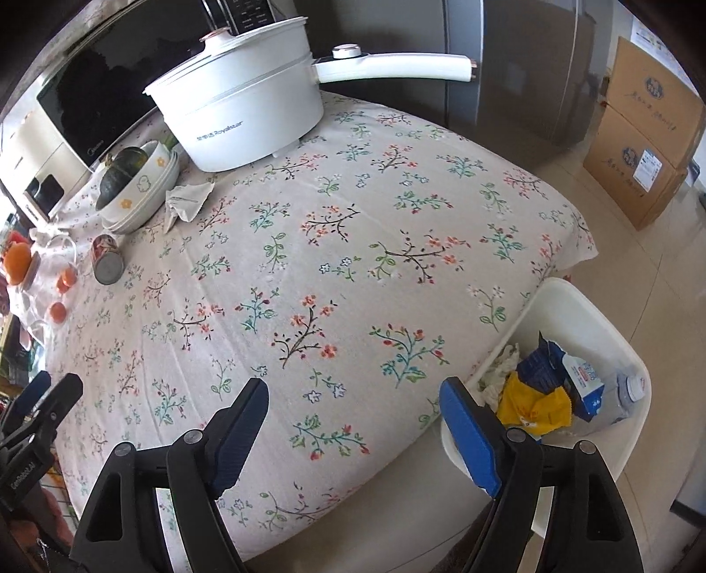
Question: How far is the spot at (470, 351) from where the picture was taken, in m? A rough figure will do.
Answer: 0.18 m

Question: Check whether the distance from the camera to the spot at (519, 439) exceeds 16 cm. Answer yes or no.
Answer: No

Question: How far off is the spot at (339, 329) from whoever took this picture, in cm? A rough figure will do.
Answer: 20 cm

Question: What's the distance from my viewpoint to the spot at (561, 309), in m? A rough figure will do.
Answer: 0.25 m

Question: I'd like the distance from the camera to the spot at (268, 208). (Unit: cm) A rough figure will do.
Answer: 27 cm

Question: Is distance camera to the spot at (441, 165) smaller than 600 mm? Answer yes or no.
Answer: Yes

